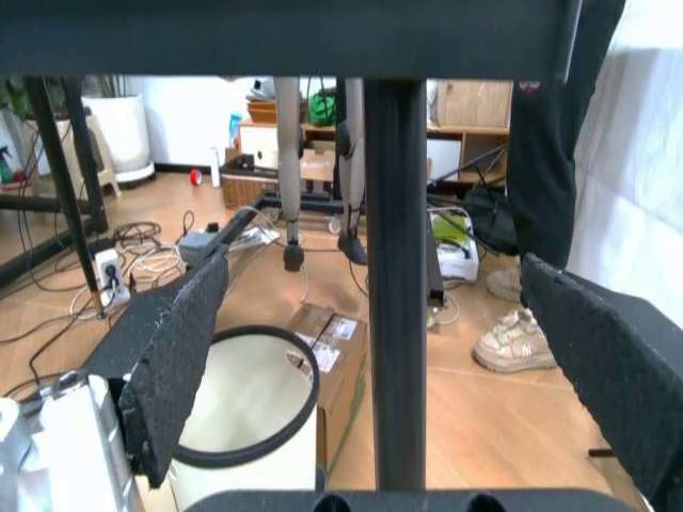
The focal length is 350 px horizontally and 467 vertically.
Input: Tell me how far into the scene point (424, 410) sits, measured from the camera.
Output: around 29.6 cm
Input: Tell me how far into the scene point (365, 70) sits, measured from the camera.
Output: around 16.8 cm
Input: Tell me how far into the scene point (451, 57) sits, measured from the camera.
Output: around 15.8 cm
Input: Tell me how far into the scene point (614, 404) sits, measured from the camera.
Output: around 7.2 cm
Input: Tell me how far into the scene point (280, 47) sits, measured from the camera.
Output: around 17.2 cm
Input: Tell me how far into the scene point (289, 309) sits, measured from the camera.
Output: around 140.6 cm
